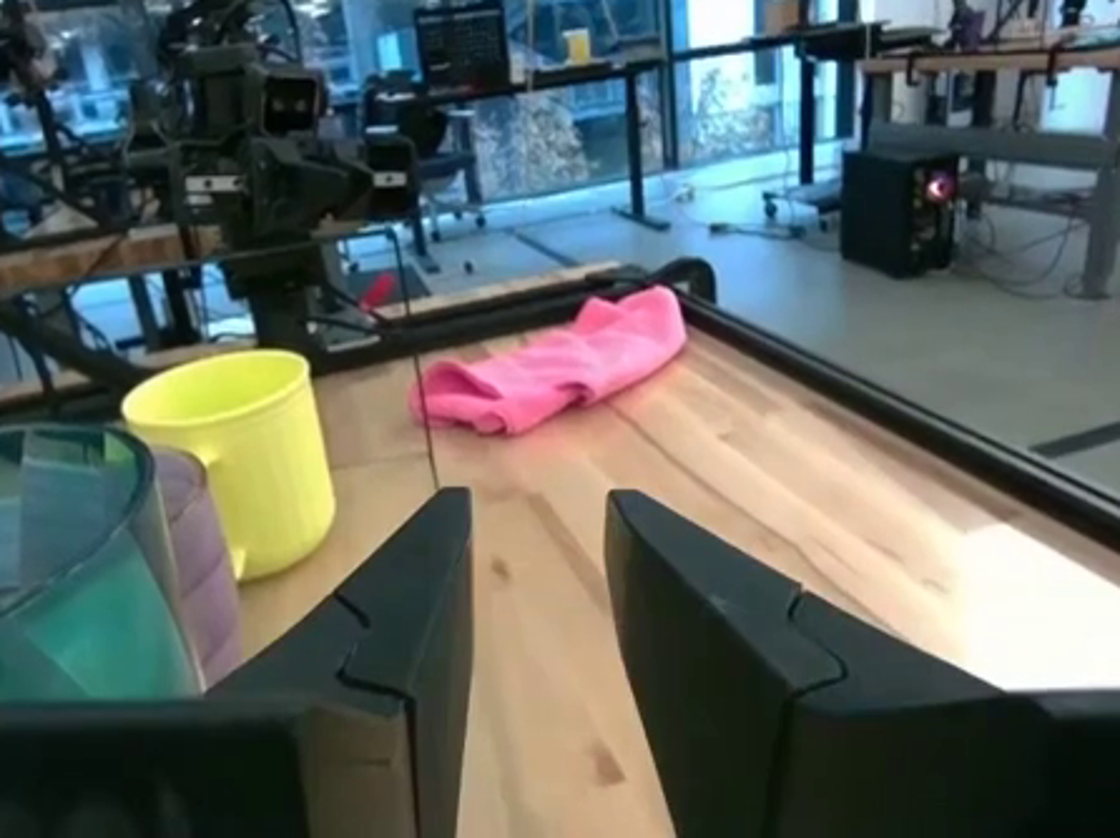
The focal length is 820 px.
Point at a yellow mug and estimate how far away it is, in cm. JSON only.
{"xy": [237, 432], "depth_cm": 35.5}
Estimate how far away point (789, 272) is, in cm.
359.1
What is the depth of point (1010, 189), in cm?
328.6
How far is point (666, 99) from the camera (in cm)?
448.2
